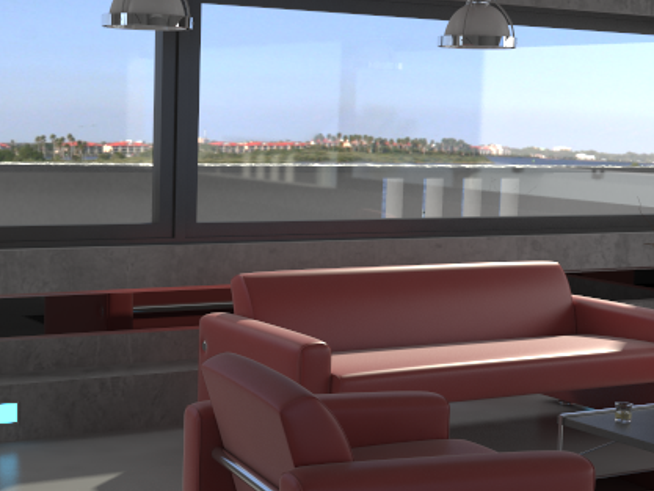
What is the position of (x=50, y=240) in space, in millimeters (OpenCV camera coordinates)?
(-1516, -26, 7573)

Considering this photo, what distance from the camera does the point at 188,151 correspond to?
800cm

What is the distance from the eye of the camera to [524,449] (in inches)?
292

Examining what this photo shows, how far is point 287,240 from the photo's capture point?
27.5 feet

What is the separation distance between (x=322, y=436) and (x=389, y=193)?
468 centimetres

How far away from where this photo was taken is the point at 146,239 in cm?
788

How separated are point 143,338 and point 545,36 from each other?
3.52 metres

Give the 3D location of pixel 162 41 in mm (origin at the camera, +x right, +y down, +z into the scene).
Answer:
(-929, -1147, 7839)

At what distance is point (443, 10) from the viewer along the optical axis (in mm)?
8880

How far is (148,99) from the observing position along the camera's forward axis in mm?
7880

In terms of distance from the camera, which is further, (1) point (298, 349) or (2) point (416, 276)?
(2) point (416, 276)

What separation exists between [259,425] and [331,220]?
417 centimetres

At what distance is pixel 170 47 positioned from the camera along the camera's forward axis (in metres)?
7.87

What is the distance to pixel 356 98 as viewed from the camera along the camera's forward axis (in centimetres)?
865

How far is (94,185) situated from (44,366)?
105 cm

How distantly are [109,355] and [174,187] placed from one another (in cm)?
104

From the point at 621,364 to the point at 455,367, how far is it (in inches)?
43.8

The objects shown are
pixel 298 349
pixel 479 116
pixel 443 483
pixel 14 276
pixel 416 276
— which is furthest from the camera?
pixel 479 116

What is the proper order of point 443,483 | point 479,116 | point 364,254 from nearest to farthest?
1. point 443,483
2. point 364,254
3. point 479,116

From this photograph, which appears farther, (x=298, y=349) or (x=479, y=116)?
(x=479, y=116)

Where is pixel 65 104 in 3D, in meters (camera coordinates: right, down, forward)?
(-1.44, -0.78, 7.61)

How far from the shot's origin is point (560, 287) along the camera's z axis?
8.41 m

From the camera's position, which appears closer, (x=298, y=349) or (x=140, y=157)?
(x=298, y=349)
